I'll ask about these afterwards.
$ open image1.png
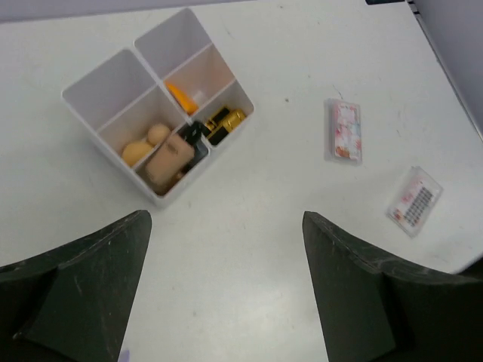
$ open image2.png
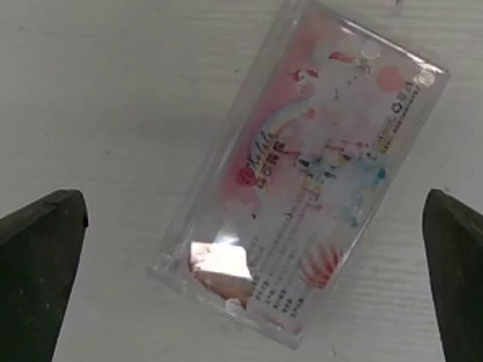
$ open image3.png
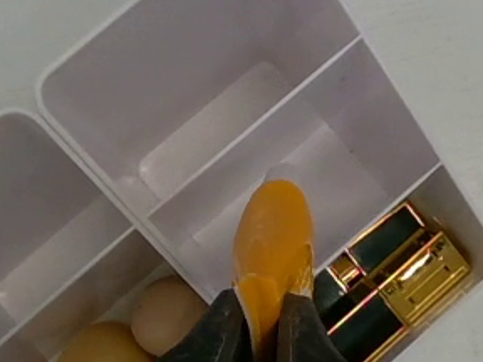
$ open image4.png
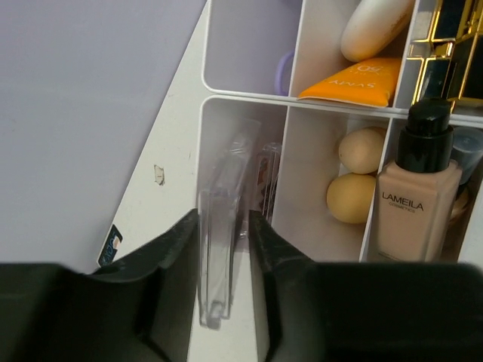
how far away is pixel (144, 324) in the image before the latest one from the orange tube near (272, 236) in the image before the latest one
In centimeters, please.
12.8 centimeters.

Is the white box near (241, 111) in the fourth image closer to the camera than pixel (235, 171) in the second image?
Yes.

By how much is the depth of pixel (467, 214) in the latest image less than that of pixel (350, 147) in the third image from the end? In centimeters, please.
5.7 centimeters.

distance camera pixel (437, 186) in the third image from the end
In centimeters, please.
23.3 centimeters.

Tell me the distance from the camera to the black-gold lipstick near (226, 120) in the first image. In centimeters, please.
43.3 centimeters.

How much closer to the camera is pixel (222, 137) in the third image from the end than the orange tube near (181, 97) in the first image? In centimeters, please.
14.0 centimeters.

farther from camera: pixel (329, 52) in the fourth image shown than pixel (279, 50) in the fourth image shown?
No.

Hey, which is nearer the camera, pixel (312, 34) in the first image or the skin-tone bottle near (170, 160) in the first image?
The skin-tone bottle near (170, 160) in the first image.

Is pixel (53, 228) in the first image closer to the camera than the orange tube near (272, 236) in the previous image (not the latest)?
No.

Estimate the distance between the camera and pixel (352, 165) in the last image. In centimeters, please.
21.3 centimeters.

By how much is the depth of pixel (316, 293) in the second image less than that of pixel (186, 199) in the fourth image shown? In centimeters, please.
16.5 centimeters.

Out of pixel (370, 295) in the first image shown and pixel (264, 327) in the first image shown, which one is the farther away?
Pixel (264, 327) in the first image shown.

